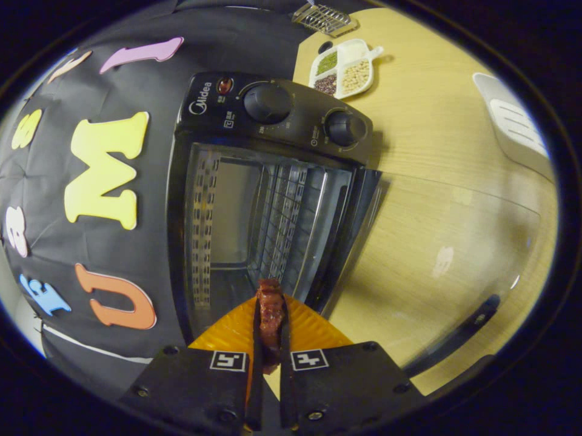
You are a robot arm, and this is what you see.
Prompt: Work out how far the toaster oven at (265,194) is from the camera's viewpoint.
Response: 0.38 meters

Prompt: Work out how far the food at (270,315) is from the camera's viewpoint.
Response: 0.10 meters

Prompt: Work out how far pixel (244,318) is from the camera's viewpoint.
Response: 0.10 meters

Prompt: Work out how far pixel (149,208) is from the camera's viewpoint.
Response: 0.43 meters

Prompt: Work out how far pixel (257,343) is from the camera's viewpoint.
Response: 0.07 meters

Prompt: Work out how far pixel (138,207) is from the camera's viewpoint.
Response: 0.42 meters

